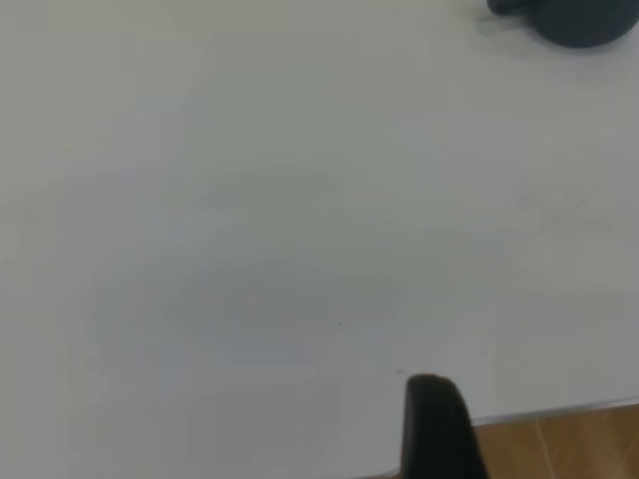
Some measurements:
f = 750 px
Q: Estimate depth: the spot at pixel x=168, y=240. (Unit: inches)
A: I'd say 19.9 in.
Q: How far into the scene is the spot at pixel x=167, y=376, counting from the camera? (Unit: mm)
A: Close to 464 mm.
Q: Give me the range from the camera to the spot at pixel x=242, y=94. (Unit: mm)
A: About 561 mm.
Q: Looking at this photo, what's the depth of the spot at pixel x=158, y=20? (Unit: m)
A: 0.593 m or so.
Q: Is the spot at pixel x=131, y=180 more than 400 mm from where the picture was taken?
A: yes
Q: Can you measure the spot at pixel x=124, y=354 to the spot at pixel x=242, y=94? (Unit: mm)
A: 213 mm
